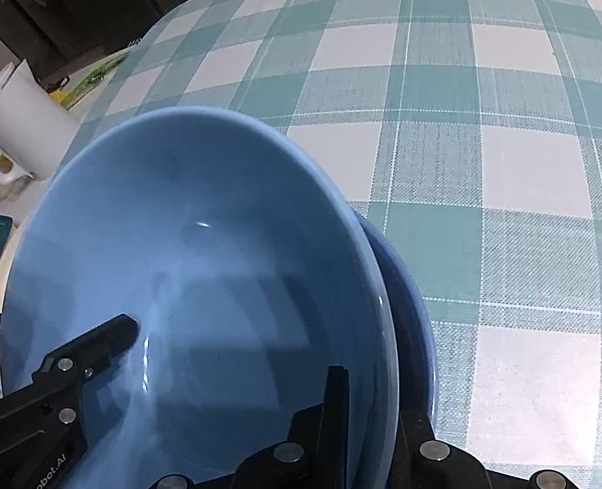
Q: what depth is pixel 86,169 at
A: 13.7 centimeters
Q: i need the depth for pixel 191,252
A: 17.7 centimeters
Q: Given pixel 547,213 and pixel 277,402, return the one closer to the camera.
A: Pixel 277,402
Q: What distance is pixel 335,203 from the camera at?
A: 9.3 centimeters
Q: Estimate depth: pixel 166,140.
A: 13.6 centimeters
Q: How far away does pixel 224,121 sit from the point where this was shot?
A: 11.7 centimeters
